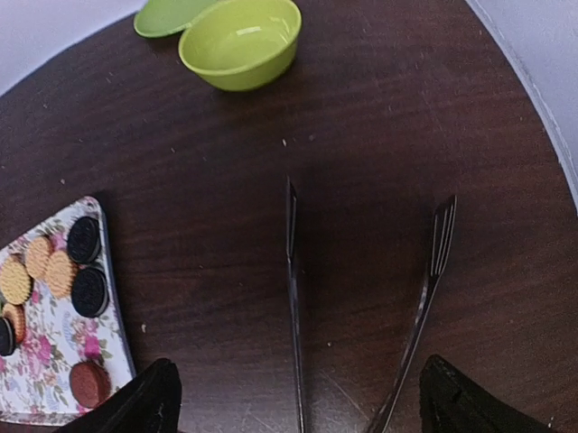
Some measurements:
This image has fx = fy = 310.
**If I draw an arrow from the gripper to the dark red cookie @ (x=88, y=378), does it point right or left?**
left

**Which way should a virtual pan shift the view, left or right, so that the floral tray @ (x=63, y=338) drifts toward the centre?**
left

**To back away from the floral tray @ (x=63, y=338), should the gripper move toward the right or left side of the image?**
right

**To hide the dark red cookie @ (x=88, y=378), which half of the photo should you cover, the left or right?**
left

